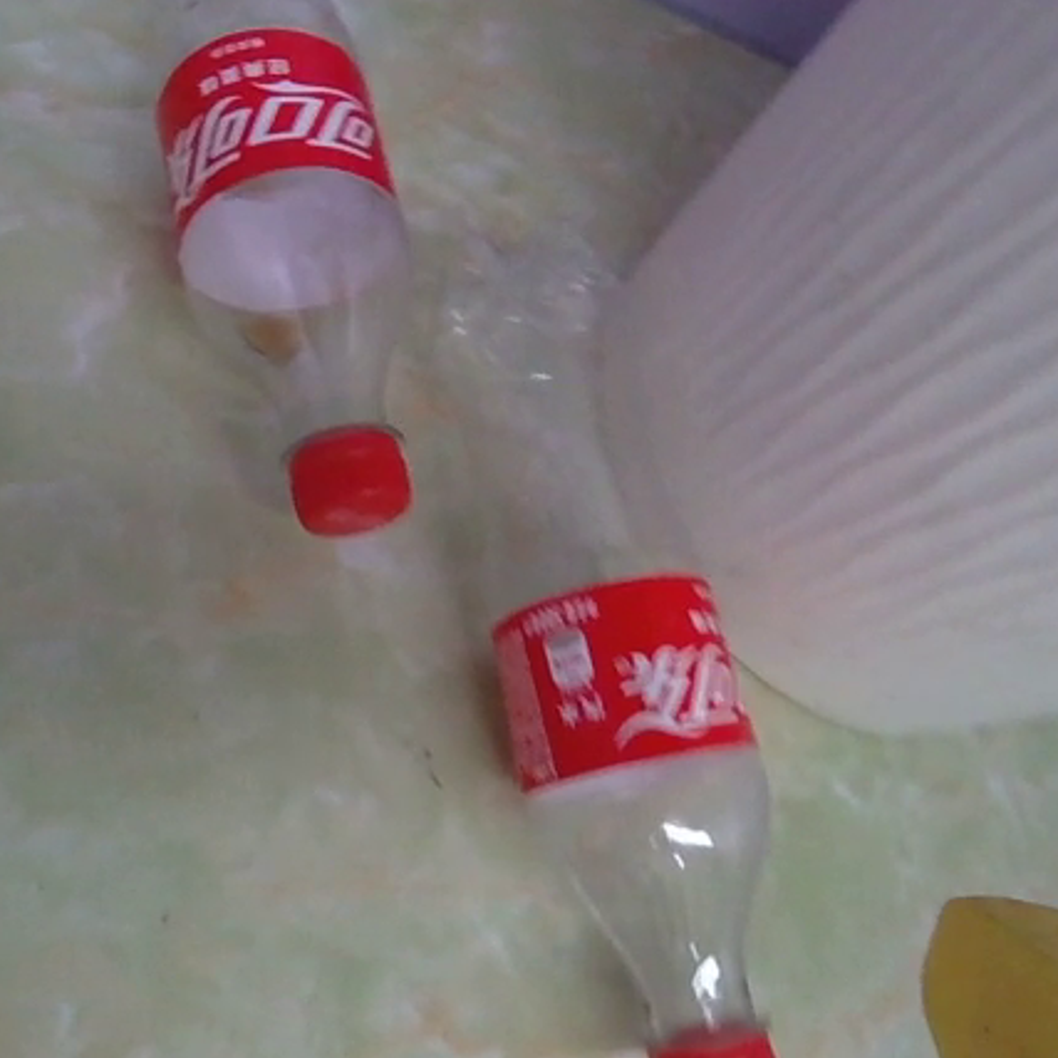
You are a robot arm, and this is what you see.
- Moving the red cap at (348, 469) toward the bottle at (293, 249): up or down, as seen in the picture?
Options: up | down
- up
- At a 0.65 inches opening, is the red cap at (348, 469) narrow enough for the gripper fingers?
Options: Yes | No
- No
